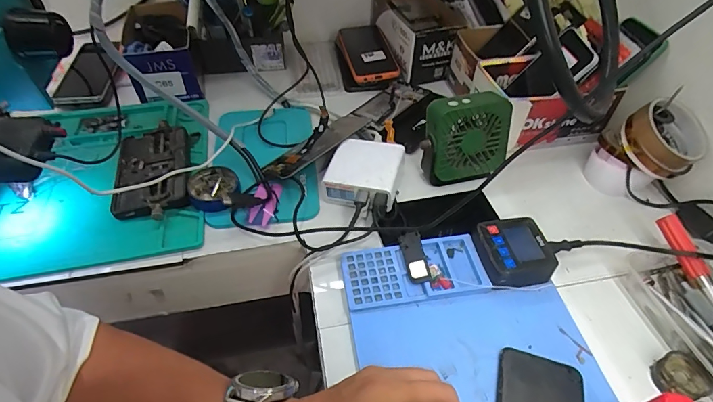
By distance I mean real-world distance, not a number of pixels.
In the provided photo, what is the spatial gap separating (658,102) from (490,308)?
328 mm

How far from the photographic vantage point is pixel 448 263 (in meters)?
0.447

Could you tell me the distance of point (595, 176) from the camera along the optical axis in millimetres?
535

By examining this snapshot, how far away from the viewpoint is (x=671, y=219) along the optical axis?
17.18 inches

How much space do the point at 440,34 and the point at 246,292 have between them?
0.486 m

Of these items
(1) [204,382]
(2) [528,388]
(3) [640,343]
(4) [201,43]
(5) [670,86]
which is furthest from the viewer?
(4) [201,43]

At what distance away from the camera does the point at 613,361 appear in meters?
0.387

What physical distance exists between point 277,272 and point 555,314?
0.315 meters

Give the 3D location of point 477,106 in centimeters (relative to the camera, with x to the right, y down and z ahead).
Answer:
(14.1, -10.9, 47.0)

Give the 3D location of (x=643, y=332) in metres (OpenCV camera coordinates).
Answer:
(0.290, 0.133, 0.410)

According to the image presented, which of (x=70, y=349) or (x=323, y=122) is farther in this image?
(x=323, y=122)

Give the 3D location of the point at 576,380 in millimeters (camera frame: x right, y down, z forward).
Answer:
(200, 163, 368)

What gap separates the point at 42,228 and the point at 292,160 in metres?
0.301

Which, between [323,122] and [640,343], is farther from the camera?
[323,122]

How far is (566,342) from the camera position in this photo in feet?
1.287

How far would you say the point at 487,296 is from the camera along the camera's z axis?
415 mm

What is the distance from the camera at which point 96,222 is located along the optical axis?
1.555 feet

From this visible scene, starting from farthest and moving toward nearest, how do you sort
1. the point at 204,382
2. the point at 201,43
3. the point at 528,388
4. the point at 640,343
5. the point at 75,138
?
the point at 201,43 > the point at 75,138 > the point at 640,343 > the point at 528,388 > the point at 204,382

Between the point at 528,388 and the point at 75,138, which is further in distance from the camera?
the point at 75,138

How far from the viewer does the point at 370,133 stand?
57.4cm

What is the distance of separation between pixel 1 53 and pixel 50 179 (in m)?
0.161

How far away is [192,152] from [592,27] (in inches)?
22.36

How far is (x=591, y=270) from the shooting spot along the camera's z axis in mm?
453
